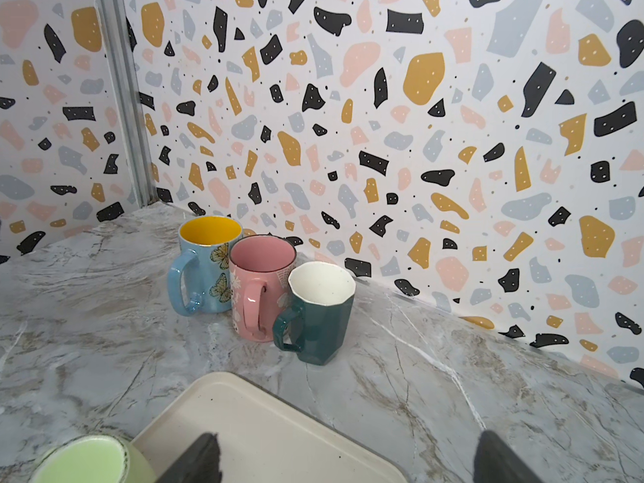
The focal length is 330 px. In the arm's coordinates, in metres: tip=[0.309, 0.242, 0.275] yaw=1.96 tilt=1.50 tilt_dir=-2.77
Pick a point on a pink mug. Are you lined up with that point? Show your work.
Pink mug: pixel (252, 252)
Spot straight below the gripper: below the picture
Offset right in the picture ≈ -0.110 m
Offset up in the picture ≈ 0.349 m
Picture right, in the arm's axes = (cos(yaw), sin(yaw)) = (cos(1.96), sin(1.96)) = (-0.379, 0.925)
Picture up, in the arm's axes = (-sin(yaw), cos(yaw)) = (-0.925, -0.379)
Move = offset right × picture right + offset up × picture up = -0.110 × (-0.379, 0.925) + 0.349 × (-0.925, -0.379) = (-0.281, -0.234) m
Goal = tip + move = (0.309, 0.242) + (-0.281, -0.234) = (0.028, 0.008) m
Length of the move = √((-0.281)² + (-0.234)²) = 0.366 m
Lined up (within 0.02 m)? 0.366 ≥ 0.02, so no
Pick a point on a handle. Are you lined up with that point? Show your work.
Handle: pixel (174, 280)
Spot straight below the gripper: below the picture
Offset right in the picture ≈ -0.194 m
Offset up in the picture ≈ 0.291 m
Picture right, in the arm's axes = (cos(yaw), sin(yaw)) = (cos(1.96), sin(1.96)) = (-0.379, 0.925)
Picture up, in the arm's axes = (-sin(yaw), cos(yaw)) = (-0.925, -0.379)
Move = offset right × picture right + offset up × picture up = -0.194 × (-0.379, 0.925) + 0.291 × (-0.925, -0.379) = (-0.196, -0.290) m
Goal = tip + move = (0.309, 0.242) + (-0.196, -0.290) = (0.113, -0.048) m
Length of the move = √((-0.196)² + (-0.290)²) = 0.350 m
Lined up (within 0.02 m)? 0.350 ≥ 0.02, so no
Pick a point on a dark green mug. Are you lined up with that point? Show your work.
Dark green mug: pixel (314, 321)
Spot straight below the gripper: below the picture
Offset right in the picture ≈ -0.015 m
Offset up in the picture ≈ 0.245 m
Picture right, in the arm's axes = (cos(yaw), sin(yaw)) = (cos(1.96), sin(1.96)) = (-0.379, 0.925)
Picture up, in the arm's axes = (-sin(yaw), cos(yaw)) = (-0.925, -0.379)
Move = offset right × picture right + offset up × picture up = -0.015 × (-0.379, 0.925) + 0.245 × (-0.925, -0.379) = (-0.221, -0.107) m
Goal = tip + move = (0.309, 0.242) + (-0.221, -0.107) = (0.088, 0.135) m
Length of the move = √((-0.221)² + (-0.107)²) = 0.246 m
Lined up (within 0.02 m)? 0.246 ≥ 0.02, so no
